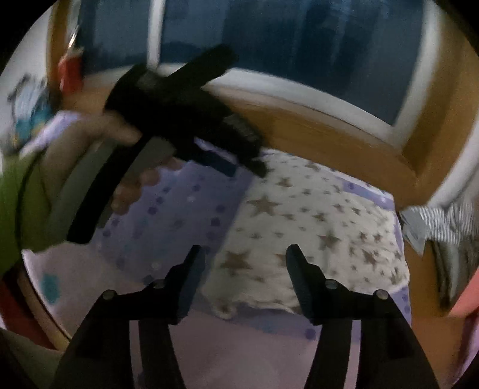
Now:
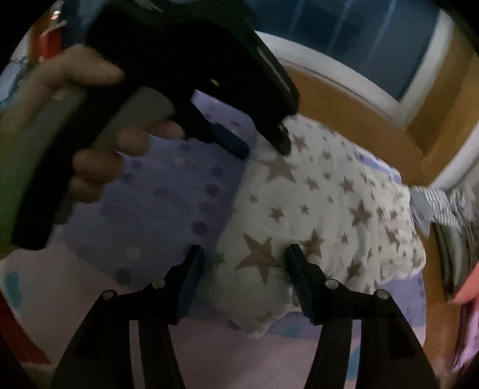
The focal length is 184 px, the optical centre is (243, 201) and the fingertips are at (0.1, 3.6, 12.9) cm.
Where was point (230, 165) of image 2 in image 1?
[231, 205]
